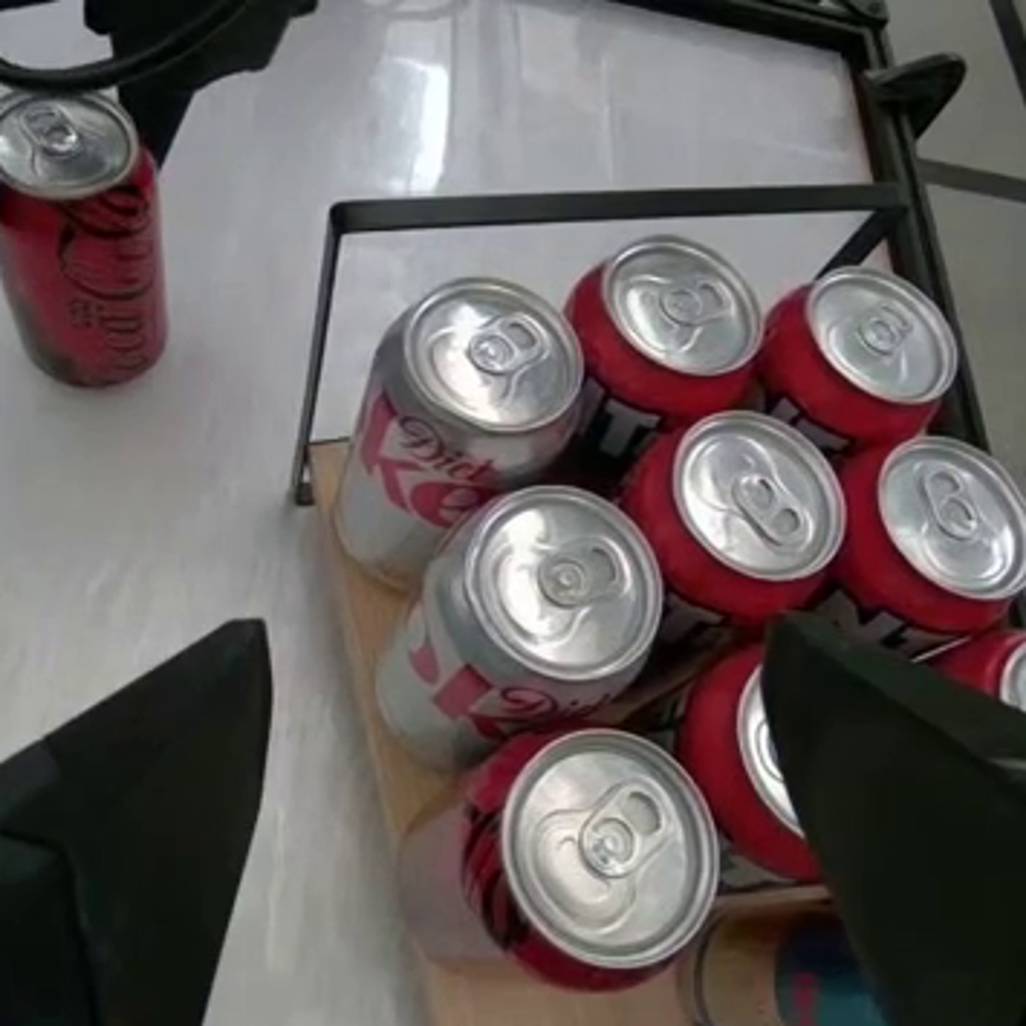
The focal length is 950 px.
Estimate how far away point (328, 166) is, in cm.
52.5
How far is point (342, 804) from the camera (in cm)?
38.2
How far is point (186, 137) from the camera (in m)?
0.514
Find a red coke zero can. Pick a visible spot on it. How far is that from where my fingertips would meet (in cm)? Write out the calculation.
Where the fingertips would meet: at (520, 683), depth ≈ 10.9 cm
Red coke zero can: at (556, 865), depth ≈ 21.9 cm
Ahead = object depth - fingertip depth = 21.9 - 10.9 = 11.0 cm
Right of the fingertips ≈ 1.9 cm
Down from the fingertips ≈ 6.1 cm
Distance = sqrt(ahead^2 + right^2 + down^2) = sqrt(11.0^2 + 1.9^2 + 6.1^2) = 12.7 cm
